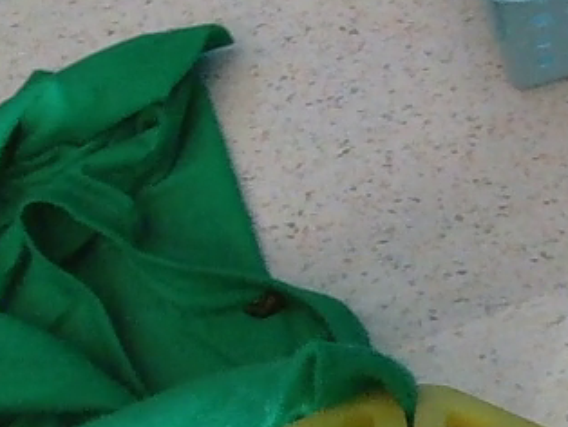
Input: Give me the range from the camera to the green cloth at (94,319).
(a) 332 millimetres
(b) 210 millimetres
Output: a
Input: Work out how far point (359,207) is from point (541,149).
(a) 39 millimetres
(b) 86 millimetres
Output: b
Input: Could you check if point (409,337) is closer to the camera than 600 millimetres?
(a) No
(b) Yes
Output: b
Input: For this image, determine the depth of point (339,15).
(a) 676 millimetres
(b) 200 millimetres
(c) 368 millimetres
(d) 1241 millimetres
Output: c
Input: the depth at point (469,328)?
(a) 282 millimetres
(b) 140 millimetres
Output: a
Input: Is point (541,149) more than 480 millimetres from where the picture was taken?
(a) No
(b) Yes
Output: a
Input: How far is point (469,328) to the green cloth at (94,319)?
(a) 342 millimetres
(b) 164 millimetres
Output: b
